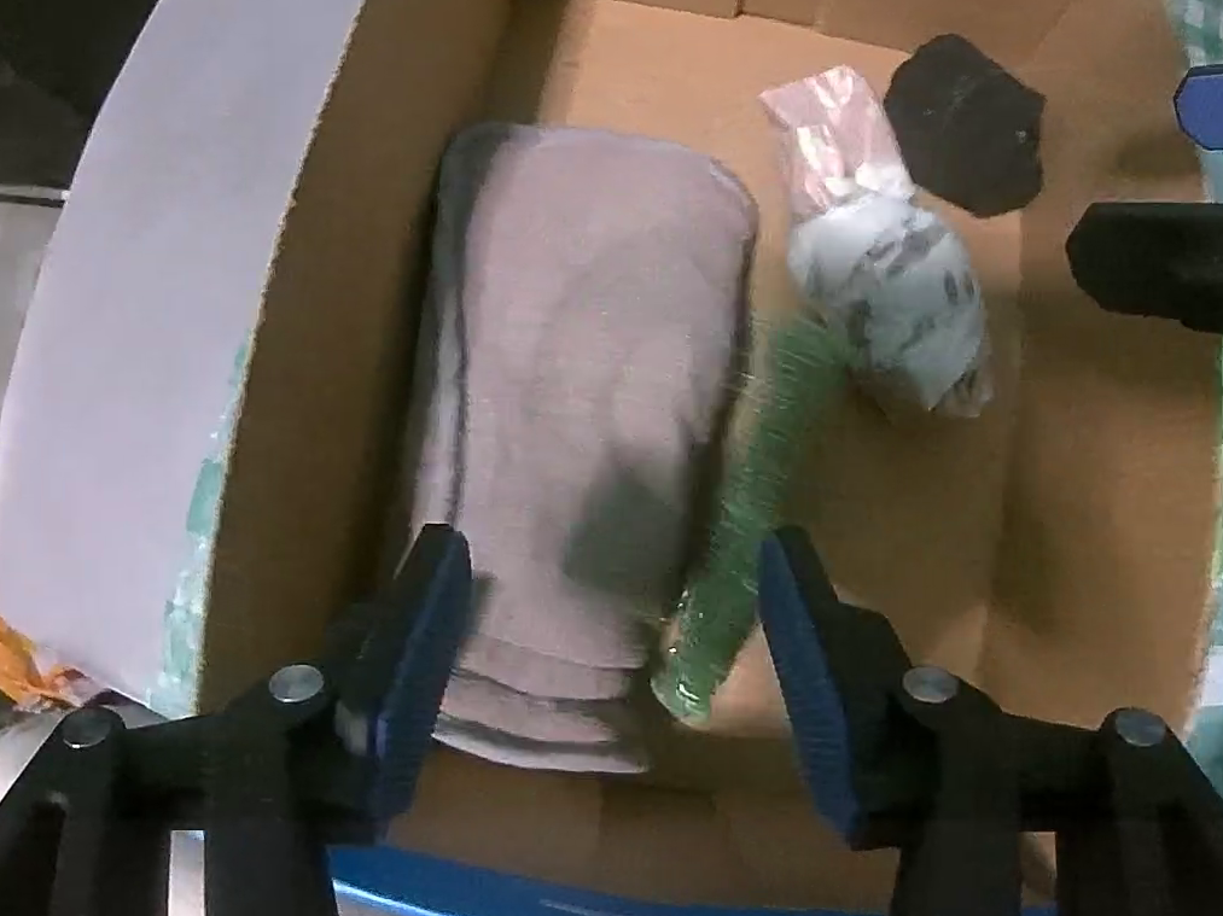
[request] Which way must the cardboard box seen at (1113, 478) move to reach the grey folded towel seen at (576, 380), left or right?
[1] left [2] right
[reply] 1
[request] Would you say the grey folded towel seen at (576, 380) is narrower than 20 cm?
[1] Yes [2] No
[reply] 1
